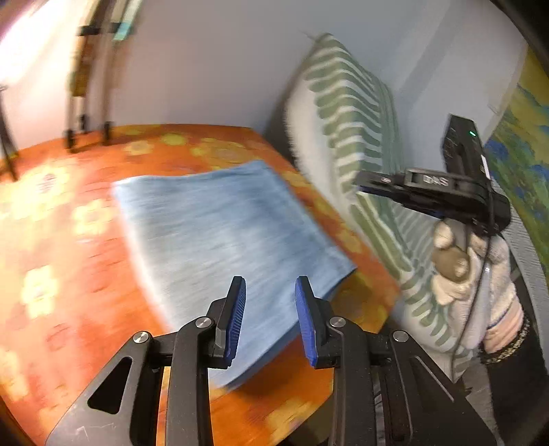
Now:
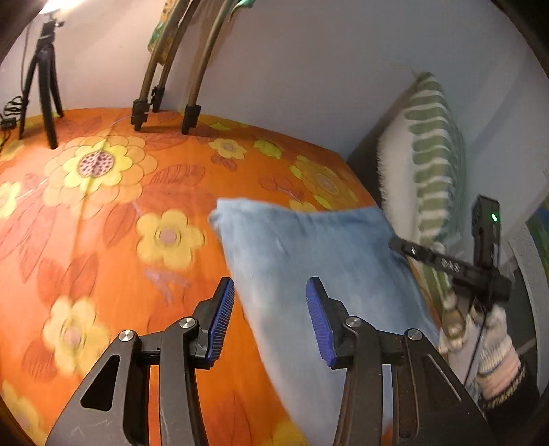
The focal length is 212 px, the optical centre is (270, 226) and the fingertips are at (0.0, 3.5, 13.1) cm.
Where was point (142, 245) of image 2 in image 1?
[77, 226]
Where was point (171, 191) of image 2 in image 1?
[95, 188]
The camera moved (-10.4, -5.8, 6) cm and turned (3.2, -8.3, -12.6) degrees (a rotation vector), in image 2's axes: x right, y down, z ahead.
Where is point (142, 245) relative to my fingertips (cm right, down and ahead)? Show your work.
Match in image 1: (77, 226)
Lens distortion: too large to triangulate
Estimated depth: about 16.7 cm
Right of the camera: about -11.6 cm
Down from the camera: about 1.7 cm
From the fingertips = (right, down, depth) - fingertips = (-11.6, 1.7, 16.7) - (0.0, 3.5, 13.1) = (-11.6, -1.8, 3.6) cm
Between the fingers? no
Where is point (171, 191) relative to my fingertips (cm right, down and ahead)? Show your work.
Match in image 1: (95, 188)
Lens distortion: too large to triangulate
Estimated depth: about 22.0 cm
Right of the camera: about -11.2 cm
Down from the camera: about -3.9 cm
From the fingertips = (right, down, depth) - fingertips = (-11.2, -3.9, 22.0) - (0.0, 3.5, 13.1) = (-11.2, -7.4, 8.9) cm
Between the fingers? no
